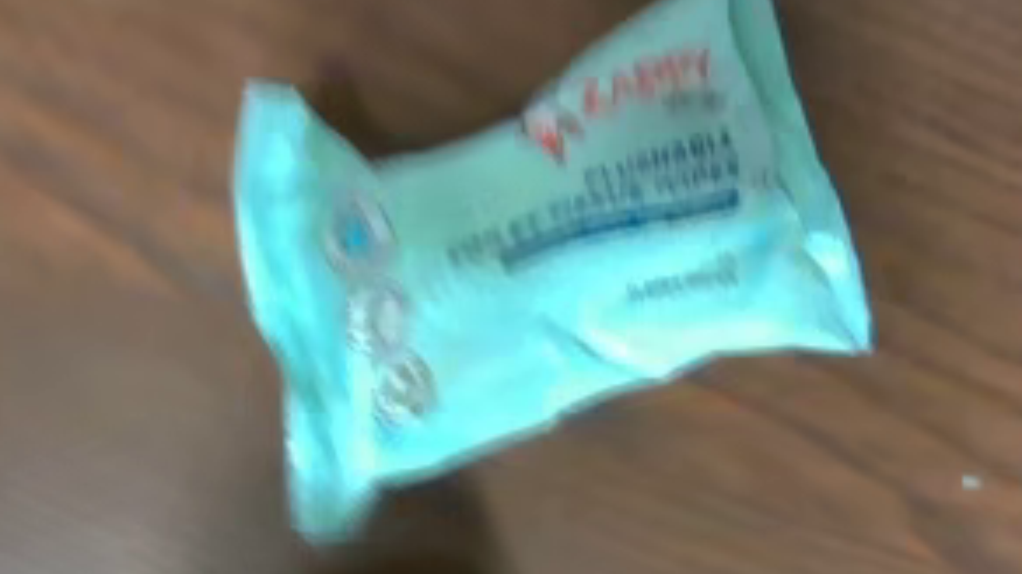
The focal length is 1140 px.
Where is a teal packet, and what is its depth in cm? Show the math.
Pixel: (505, 278)
Endpoints: (257, 321), (821, 165)
Size in pixels = √((821 − 257)² + (321 − 165)²) = 585 px
Actual size ≈ 11.7 cm
Distance from the camera = focal length × actual size ÷ size in pixels = 1140 × 11.7 ÷ 585 = 22.8 cm
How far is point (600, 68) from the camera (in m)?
0.209
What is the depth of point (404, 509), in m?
0.242
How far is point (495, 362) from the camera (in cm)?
21.9
